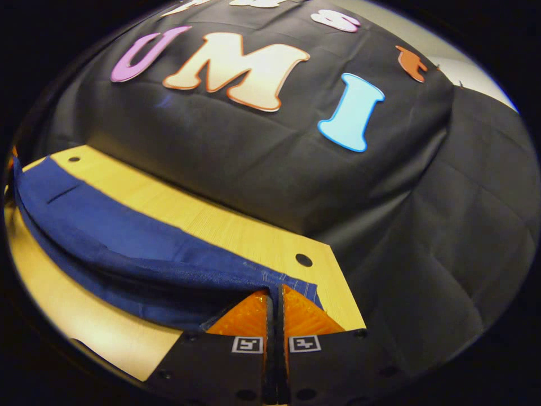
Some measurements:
How far is the table at pixel (230,231) beyond point (255,272) as seen from the camera (cm)? Digits only.
12.5
Is the jeans at pixel (128,237) farther from the camera than point (275,203), or is it the other way around?
point (275,203)
Does the camera see point (296,233) at a greater distance than point (234,107)?
Yes.
